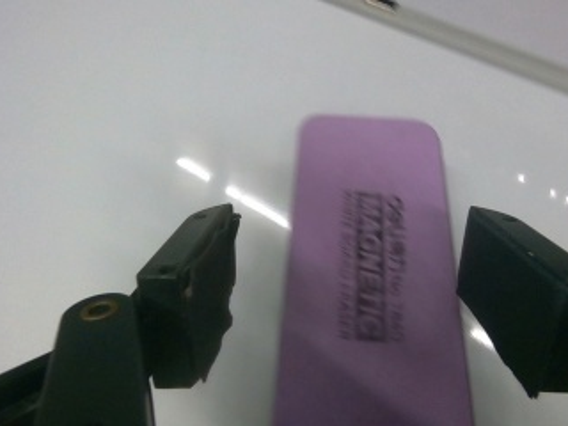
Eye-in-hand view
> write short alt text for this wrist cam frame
Two dark gripper fingers are open on either side of a purple block with printed text, over a glossy white surface.
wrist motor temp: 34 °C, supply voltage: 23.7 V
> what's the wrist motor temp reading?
The wrist motor is at 34 °C.
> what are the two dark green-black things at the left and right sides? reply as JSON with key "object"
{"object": "gripper fingers"}
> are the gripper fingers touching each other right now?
No, they're apart.
> Find the distance between the eraser at (370, 267) and the camera. [centimetres] Digits only.
11.5
